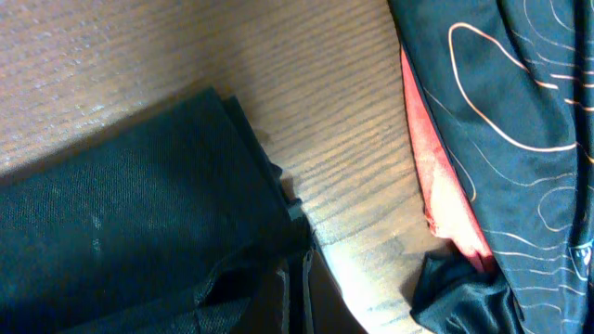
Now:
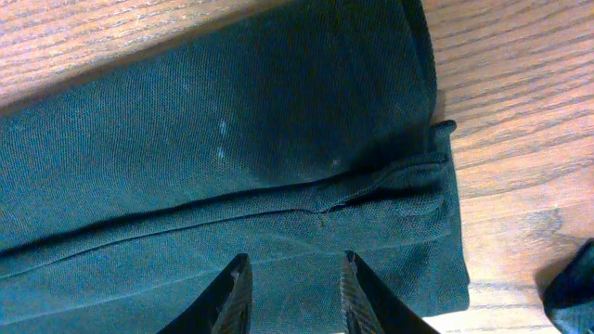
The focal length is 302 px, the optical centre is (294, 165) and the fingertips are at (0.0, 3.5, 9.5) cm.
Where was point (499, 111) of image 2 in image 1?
[330, 177]
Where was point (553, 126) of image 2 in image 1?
[370, 179]
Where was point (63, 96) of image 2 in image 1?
out of view
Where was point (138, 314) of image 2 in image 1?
out of view
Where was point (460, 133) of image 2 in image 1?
[307, 198]
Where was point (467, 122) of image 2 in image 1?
[309, 189]
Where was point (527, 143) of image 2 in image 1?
[358, 194]
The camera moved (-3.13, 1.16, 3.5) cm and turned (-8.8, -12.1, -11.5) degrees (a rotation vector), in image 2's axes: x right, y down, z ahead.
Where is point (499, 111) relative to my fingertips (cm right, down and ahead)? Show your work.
Same point in image 1: (330, 177)
Lens distortion: small
Corrected for the turn = (330, 177) rotated by (8.8, 12.1, 11.5) degrees = (399, 144)
Shift in x = 399 − 499 = -100 px
Pixels from centre = 399 − 294 = 105 px
Depth = (focal length × move right − pixels from centre × move ahead) ÷ shift = (302 × (-3.13) − 105 × 3.5) ÷ (-100) = (-945.26 − 367.5) ÷ (-100) = -1312.76 ÷ (-100) = 13.1 cm
Right of the camera = (x − centre x) × depth ÷ focal length = (499 − 294) × 13.1 ÷ 302 = 8.9 cm
Down from the camera = (y − centre y) × depth ÷ focal length = (111 − 165) × 13.1 ÷ 302 = -2.3 cm
Offset = (right, down, depth) − fingertips = (8.9, -2.3, 13.1) − (0.0, 3.5, 9.5) = (8.9, -5.8, 3.6) cm
Would closing now pinch that exact spot? no
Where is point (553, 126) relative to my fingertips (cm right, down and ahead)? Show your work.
Same point in image 1: (370, 179)
Lens distortion: small
Corrected for the turn = (370, 179) rotated by (8.8, 12.1, 11.5) degrees = (443, 155)
Shift in x = 443 − 553 = -110 px
Pixels from centre = 443 − 294 = 149 px
Depth = (focal length × move right − pixels from centre × move ahead) ÷ shift = (302 × (-3.13) − 149 × 3.5) ÷ (-110) = (-945.26 − 521.5) ÷ (-110) = -1466.76 ÷ (-110) = 13.3 cm
Right of the camera ≈ 11.6 cm
Down from the camera ≈ -1.8 cm
Offset = (right, down, depth) − fingertips = (11.6, -1.8, 13.3) − (0.0, 3.5, 9.5) = (11.6, -5.3, 3.8) cm
Would closing now pinch that exact spot? no
